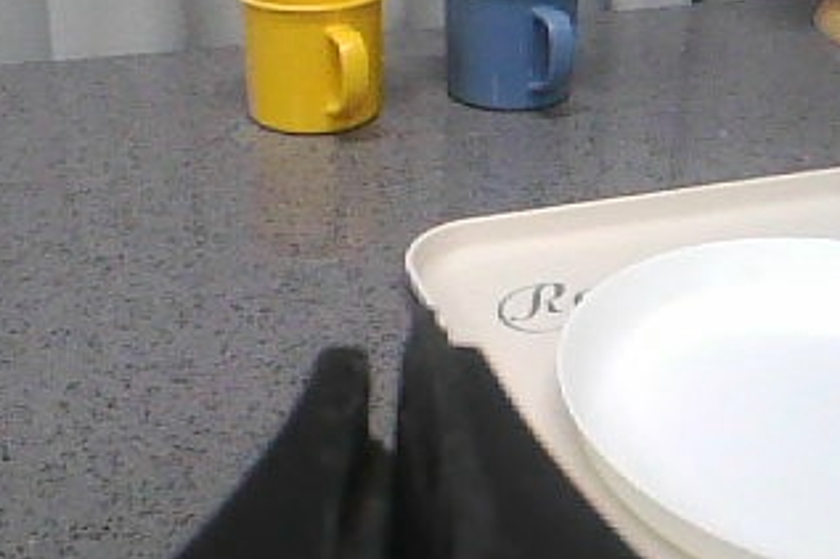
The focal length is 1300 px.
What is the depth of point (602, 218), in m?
0.537
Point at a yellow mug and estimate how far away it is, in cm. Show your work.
Location: (314, 14)
Edge pixels: (245, 47), (380, 47)
Span in the image = 380 - 245 = 135 px
Physical span ≈ 6.8 cm
Distance = focal length · physical span / span in the image = 1300 · 6.8 / 135 = 65.5 cm
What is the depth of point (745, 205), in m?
0.553
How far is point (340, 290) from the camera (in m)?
0.498
